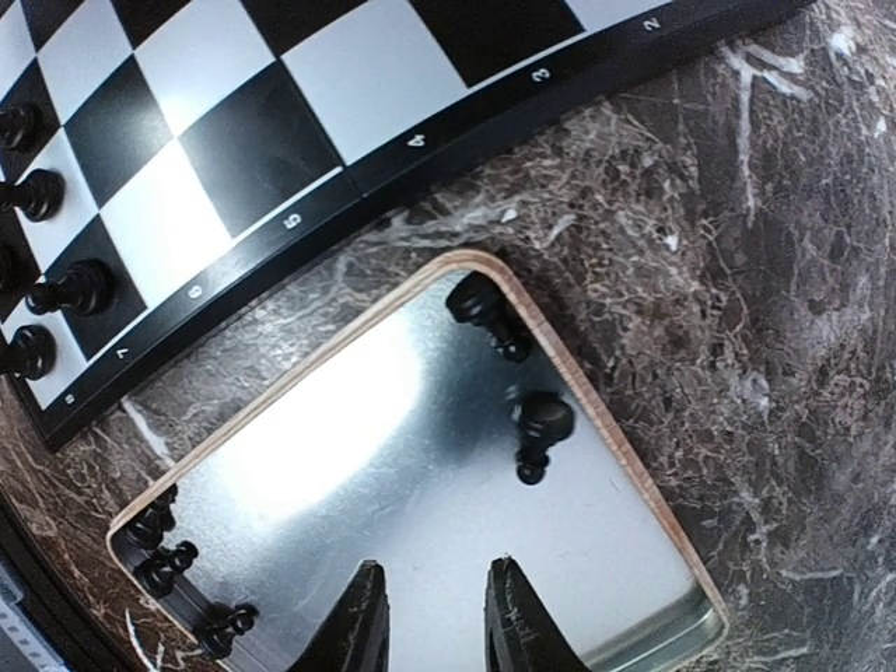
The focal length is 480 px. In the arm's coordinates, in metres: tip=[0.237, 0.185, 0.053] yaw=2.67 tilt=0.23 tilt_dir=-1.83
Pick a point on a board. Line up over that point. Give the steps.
Board: pixel (221, 136)
Spot straight below the gripper: (444, 486)
Error right in the picture ~ -0.053 m
Error up in the picture ~ 0.097 m
Picture right, in the arm's axes = (cos(yaw), sin(yaw)) = (cos(2.67), sin(2.67)) = (-0.891, 0.454)
Picture up, in the arm's axes = (-sin(yaw), cos(yaw)) = (-0.454, -0.891)
Move = error right * picture right + error up * picture up = -0.053 * (-0.891, 0.454) + 0.097 * (-0.454, -0.891) = (0.003, -0.110) m
New position = tip + move = (0.237, 0.185) + (0.003, -0.110) = (0.240, 0.075) m
Length of the move = sqrt(0.003**2 + (-0.110)**2) = 0.110 m
Lined up already (within 0.02 m)? 0.110 >= 0.02, so no
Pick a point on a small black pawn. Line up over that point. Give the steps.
Small black pawn: pixel (81, 293)
Spot straight below the gripper: (444, 486)
Error right in the picture ~ -0.095 m
Error up in the picture ~ 0.061 m
Picture right, in the arm's axes = (cos(yaw), sin(yaw)) = (cos(2.67), sin(2.67)) = (-0.891, 0.454)
Picture up, in the arm's axes = (-sin(yaw), cos(yaw)) = (-0.454, -0.891)
Move = error right * picture right + error up * picture up = -0.095 * (-0.891, 0.454) + 0.061 * (-0.454, -0.891) = (0.057, -0.097) m
New position = tip + move = (0.237, 0.185) + (0.057, -0.097) = (0.294, 0.088) m
Length of the move = sqrt(0.057**2 + (-0.097)**2) = 0.113 m
Lined up already (within 0.02 m)? 0.113 >= 0.02, so no
